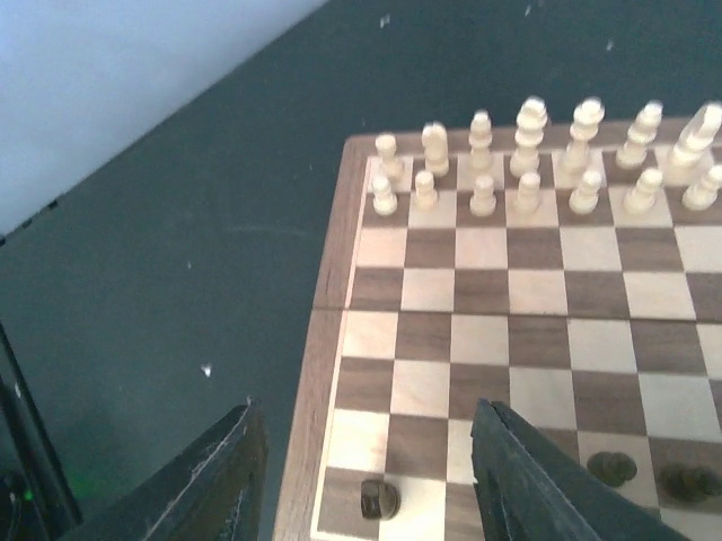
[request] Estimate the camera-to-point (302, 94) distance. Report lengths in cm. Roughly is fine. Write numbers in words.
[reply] forty-one centimetres
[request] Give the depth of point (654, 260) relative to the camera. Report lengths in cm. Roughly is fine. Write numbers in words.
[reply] twenty-four centimetres
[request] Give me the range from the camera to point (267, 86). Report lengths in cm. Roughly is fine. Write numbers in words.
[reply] forty-three centimetres
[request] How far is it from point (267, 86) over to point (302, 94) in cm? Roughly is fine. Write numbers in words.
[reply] four centimetres
